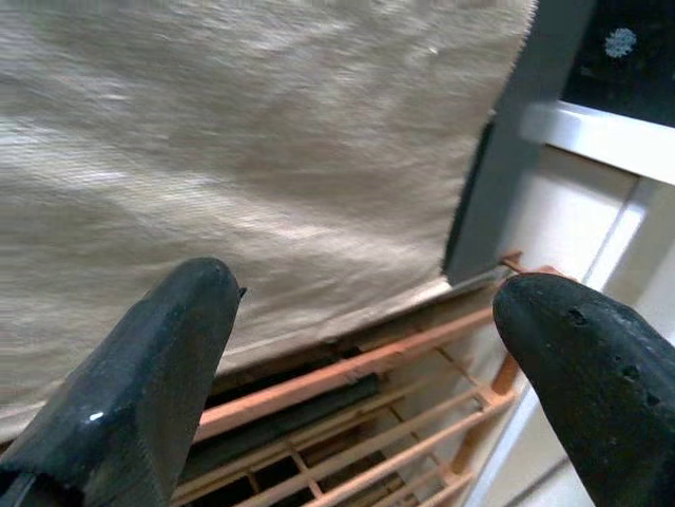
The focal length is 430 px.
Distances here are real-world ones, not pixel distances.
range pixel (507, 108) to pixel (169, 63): 0.22m
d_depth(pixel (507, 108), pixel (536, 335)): 0.20m
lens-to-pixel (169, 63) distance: 0.16m
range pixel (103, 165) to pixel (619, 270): 0.48m
